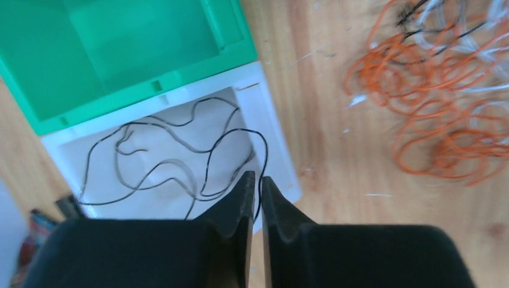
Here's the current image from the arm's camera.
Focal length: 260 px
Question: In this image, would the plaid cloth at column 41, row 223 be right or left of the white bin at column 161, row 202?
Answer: left

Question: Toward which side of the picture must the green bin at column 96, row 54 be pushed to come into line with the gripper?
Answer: right

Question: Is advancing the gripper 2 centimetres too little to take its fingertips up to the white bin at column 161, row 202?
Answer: Yes.

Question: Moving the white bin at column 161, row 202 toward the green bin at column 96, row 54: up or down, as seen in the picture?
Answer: up

